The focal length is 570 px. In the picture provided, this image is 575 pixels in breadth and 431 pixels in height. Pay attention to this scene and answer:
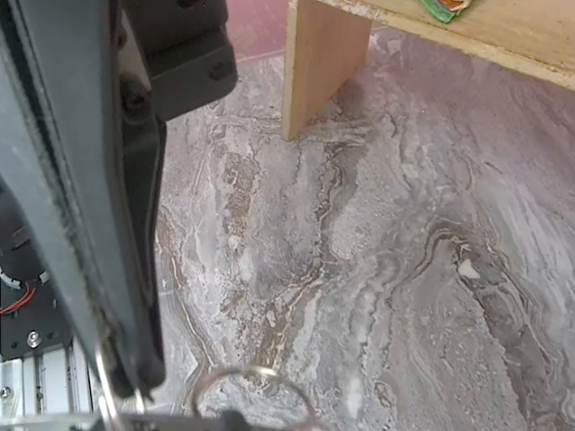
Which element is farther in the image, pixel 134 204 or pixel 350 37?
pixel 350 37

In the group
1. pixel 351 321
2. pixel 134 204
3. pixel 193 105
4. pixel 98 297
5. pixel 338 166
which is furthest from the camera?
pixel 338 166

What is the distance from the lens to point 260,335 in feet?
1.89

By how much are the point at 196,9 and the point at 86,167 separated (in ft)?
0.22

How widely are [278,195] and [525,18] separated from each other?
0.30m

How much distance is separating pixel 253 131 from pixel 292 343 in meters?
0.27

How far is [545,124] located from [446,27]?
0.31m

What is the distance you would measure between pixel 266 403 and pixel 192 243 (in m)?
0.17

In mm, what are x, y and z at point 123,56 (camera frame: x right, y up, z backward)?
(-40, 36, -130)

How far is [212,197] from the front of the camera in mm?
670

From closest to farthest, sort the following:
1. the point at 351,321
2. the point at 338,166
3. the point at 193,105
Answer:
the point at 193,105
the point at 351,321
the point at 338,166

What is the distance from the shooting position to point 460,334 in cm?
59.5

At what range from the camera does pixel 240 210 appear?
660mm

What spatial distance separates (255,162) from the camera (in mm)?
706

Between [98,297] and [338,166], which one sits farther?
[338,166]

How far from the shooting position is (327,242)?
25.37 inches

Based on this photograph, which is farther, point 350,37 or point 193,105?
point 350,37

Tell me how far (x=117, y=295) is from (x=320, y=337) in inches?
19.44

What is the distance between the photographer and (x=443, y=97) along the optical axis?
2.604 feet

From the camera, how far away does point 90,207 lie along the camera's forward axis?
3.86 inches

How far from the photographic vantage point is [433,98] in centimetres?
79.3

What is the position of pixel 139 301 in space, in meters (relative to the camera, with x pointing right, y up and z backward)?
(-0.027, -0.014, -0.100)

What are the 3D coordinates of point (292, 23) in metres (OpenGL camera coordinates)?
(0.003, 0.195, -0.605)
